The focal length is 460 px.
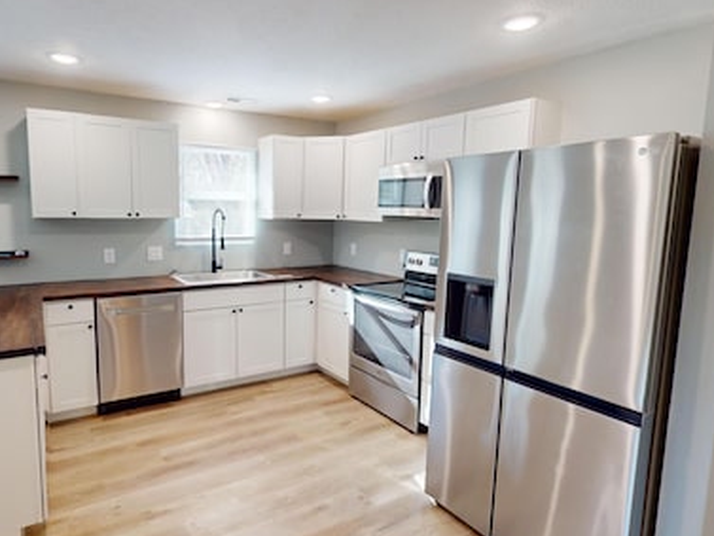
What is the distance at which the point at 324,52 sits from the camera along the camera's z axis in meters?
2.74

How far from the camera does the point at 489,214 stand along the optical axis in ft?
7.17

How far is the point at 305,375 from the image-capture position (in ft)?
13.9

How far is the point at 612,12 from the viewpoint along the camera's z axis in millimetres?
2361

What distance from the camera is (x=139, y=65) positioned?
2.80m

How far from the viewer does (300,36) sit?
8.14 feet

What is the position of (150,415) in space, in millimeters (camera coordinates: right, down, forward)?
(-1574, 1113, 3243)

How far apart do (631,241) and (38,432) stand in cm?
252

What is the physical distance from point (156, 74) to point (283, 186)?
4.99 feet

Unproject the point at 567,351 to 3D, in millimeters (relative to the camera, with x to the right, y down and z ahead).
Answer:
(796, 324, 1947)

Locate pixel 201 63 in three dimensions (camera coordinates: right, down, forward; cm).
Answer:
(-103, -134, 282)

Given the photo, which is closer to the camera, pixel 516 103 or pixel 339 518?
pixel 339 518

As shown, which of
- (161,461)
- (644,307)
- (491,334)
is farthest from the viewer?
(161,461)

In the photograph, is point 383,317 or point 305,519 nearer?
point 305,519

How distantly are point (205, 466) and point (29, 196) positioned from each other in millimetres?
2455

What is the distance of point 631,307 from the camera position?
1775mm

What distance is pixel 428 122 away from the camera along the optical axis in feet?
11.7

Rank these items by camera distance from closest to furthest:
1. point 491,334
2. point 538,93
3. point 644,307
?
point 644,307, point 491,334, point 538,93

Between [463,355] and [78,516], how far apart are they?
208 centimetres

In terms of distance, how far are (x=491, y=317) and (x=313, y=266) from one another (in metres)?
2.91

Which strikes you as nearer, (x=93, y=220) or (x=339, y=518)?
(x=339, y=518)

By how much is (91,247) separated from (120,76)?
4.60 ft

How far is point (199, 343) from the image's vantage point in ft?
11.6
